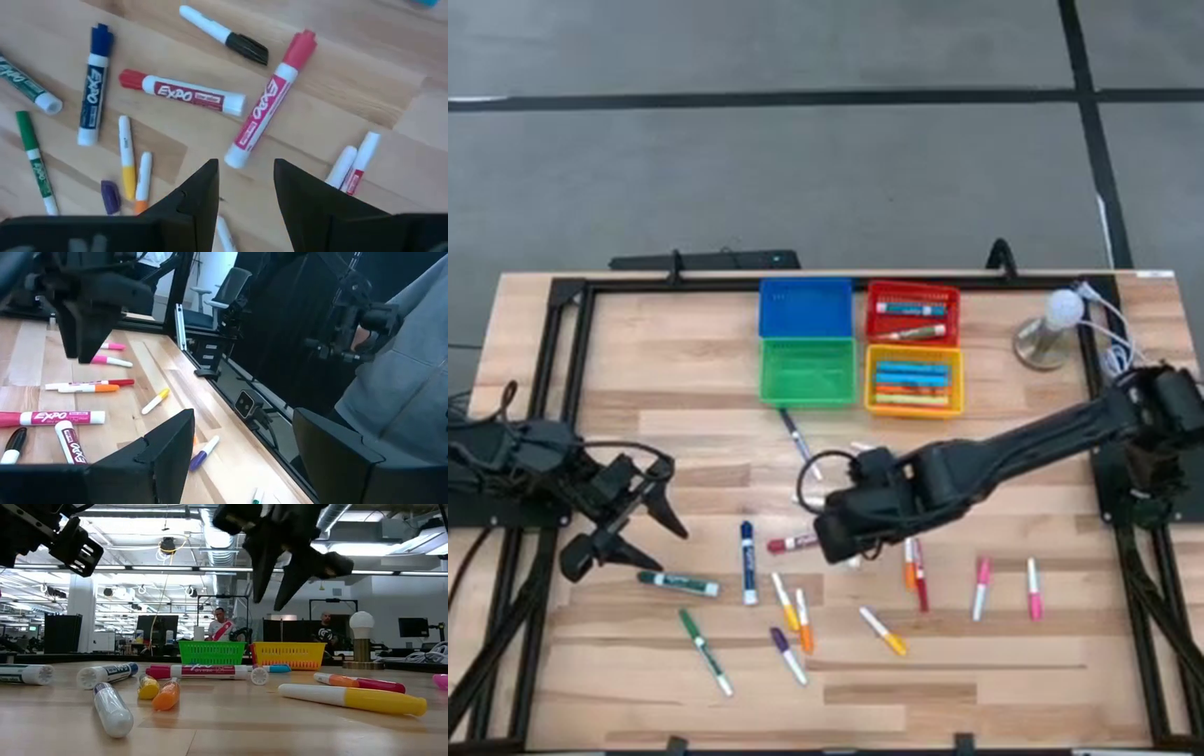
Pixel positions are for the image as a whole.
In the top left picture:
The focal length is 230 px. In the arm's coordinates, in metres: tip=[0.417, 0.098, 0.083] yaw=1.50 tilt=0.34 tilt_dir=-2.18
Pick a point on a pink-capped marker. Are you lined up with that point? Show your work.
Pink-capped marker: at (268, 96)
Going straight down, the gripper lands at: (266, 132)
Error right in the picture ≈ 0.001 m
Error up in the picture ≈ 0.030 m
Picture right, in the arm's axes = (cos(yaw), sin(yaw)) = (cos(1.50), sin(1.50)) = (0.071, 0.997)
Picture up, in the arm's axes = (-sin(yaw), cos(yaw)) = (-0.997, 0.071)
Move = error right × picture right + error up × picture up = 0.001 × (0.071, 0.997) + 0.030 × (-0.997, 0.071) = (-0.030, 0.003) m
Target = tip + move = (0.417, 0.098) + (-0.030, 0.003) = (0.387, 0.101) m
Distance to move = √((-0.030)² + 0.003²) = 0.030 m
Lined up (within 0.02 m)? 0.030 ≥ 0.02, so no
